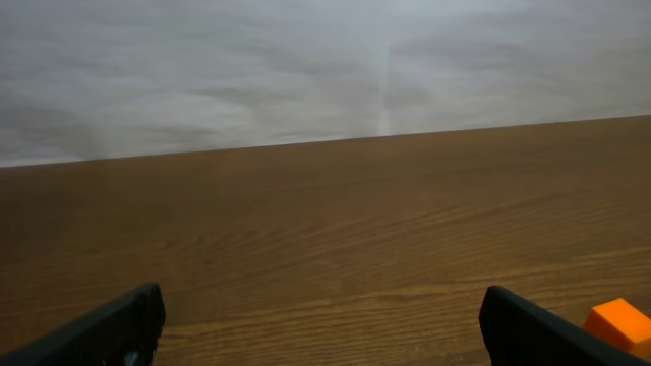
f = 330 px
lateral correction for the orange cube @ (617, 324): right
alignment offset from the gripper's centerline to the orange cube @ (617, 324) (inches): 7.6 to the right, 4.1 down
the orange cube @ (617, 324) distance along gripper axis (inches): 3.4
